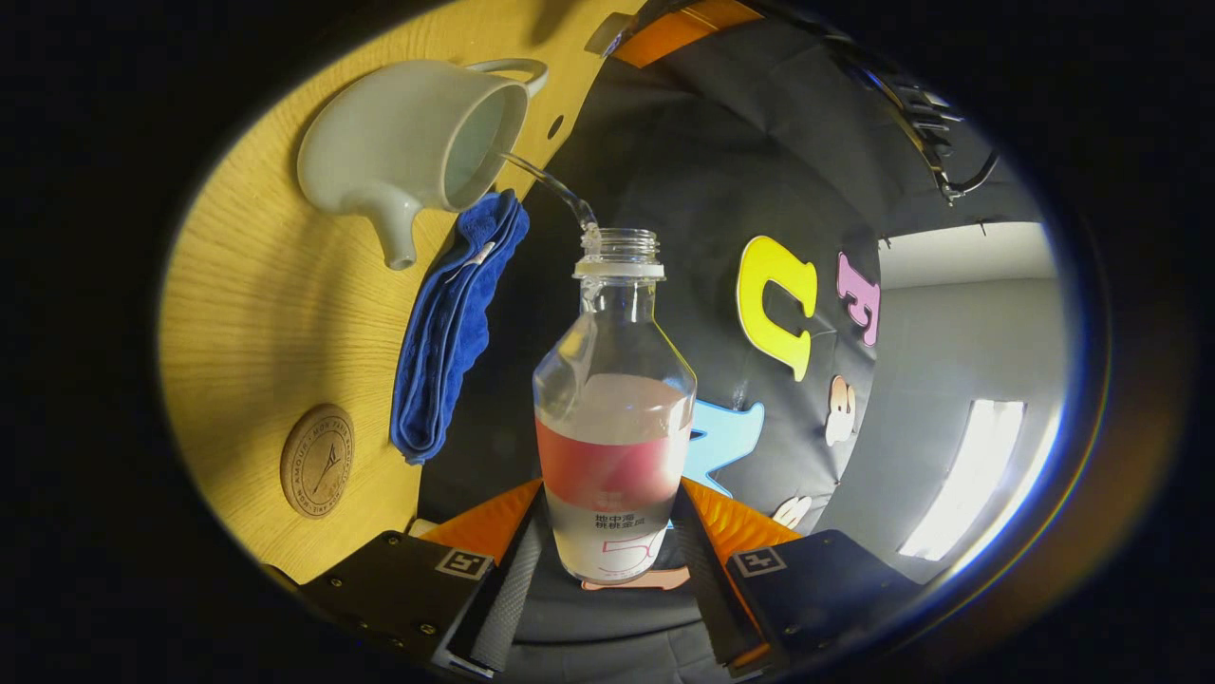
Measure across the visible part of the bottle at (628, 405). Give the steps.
Physical size ≈ 5.0 cm
Edge pixels: (534, 405), (693, 405)
Size in the image = 693 - 534 = 159 px
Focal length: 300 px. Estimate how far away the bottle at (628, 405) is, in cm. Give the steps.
Depth = focal length × physical size / size in the image = 300 × 5.0 / 159 = 9.4 cm
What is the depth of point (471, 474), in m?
0.409
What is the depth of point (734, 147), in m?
0.486
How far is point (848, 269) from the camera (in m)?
0.659
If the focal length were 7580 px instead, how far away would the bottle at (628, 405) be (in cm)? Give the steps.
Depth = focal length × physical size / size in the image = 7580 × 5.0 / 159 = 238.4 cm
